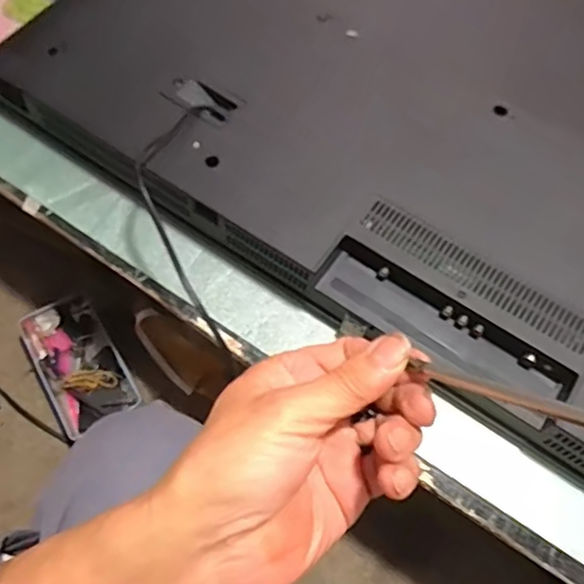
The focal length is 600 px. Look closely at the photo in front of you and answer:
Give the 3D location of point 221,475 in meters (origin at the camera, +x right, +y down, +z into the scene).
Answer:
(-0.028, 0.072, 0.236)

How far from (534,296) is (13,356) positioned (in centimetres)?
65.1

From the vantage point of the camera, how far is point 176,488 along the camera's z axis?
9.44 inches

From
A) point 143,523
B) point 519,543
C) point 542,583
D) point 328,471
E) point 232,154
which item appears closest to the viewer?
point 143,523

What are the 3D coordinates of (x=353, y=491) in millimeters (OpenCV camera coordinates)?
(28, 91, 273)

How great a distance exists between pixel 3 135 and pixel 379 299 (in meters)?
0.413

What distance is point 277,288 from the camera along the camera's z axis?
1.780 ft

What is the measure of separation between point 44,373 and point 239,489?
0.622 metres

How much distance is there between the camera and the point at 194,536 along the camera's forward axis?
236mm

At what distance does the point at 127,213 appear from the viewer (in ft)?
1.887

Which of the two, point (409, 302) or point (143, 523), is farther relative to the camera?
point (409, 302)

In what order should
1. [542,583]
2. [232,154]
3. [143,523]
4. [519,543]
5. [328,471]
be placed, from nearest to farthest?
[143,523] → [328,471] → [519,543] → [232,154] → [542,583]

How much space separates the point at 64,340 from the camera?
798 mm

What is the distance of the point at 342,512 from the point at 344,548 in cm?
49.9

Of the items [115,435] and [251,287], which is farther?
[251,287]

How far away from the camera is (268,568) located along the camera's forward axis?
0.801ft

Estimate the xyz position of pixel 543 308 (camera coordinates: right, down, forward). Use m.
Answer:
(0.198, 0.013, 0.470)

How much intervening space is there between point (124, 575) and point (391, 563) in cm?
60.9

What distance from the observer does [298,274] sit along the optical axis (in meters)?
0.490

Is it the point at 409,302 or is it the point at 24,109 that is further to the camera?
the point at 24,109

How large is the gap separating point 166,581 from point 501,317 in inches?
12.80

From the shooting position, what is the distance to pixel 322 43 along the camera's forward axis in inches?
23.79

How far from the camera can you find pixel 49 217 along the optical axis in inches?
22.55
